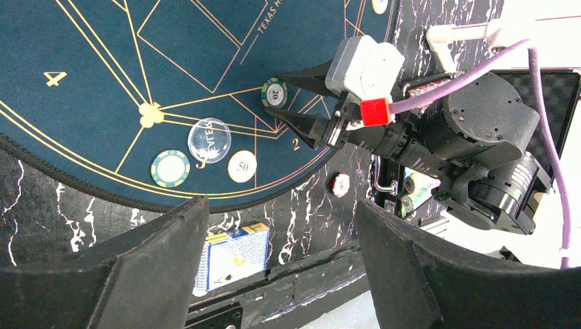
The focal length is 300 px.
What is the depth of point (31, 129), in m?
0.226
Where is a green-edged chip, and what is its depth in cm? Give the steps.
Position in the image: (170, 164)
Endpoints: (151, 168), (189, 168)
Apparent span = 189 - 151 = 38 px
Physical span ~ 3.8 cm
Distance from the camera = focal length * physical span / apparent span = 300 * 3.8 / 38 = 30.0 cm
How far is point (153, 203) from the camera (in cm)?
30.5
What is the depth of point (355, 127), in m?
0.277
